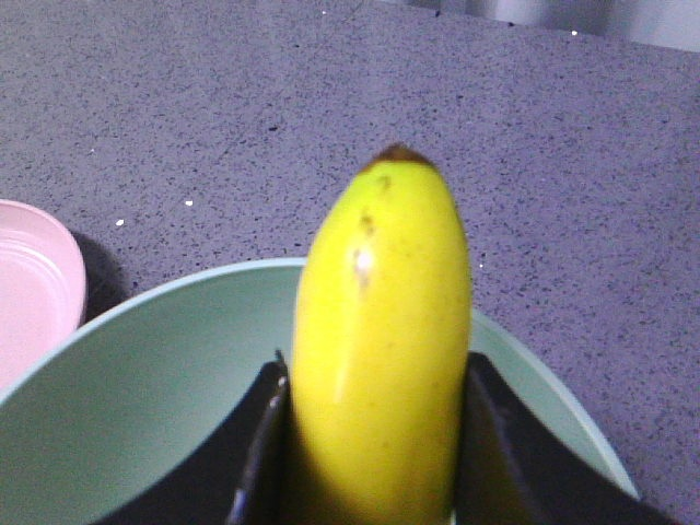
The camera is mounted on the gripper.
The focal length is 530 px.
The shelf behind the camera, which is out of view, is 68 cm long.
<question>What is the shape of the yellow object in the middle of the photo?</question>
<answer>Long and rounded, narrowing at the top</answer>
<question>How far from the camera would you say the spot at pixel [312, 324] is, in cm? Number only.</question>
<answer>9.6</answer>
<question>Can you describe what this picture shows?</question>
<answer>A black gripper holds a yellow banana over a pale green round dish on a dark speckled surface, with part of a pink dish at the left.</answer>
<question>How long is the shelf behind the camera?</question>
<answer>68 cm</answer>
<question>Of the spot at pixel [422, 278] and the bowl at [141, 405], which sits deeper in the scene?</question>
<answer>bowl at [141, 405]</answer>
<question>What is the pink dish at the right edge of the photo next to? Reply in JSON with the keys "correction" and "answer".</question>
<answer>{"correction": "The pink dish is at the left edge, not the right.", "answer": "It is next to a pale green round dish."}</answer>
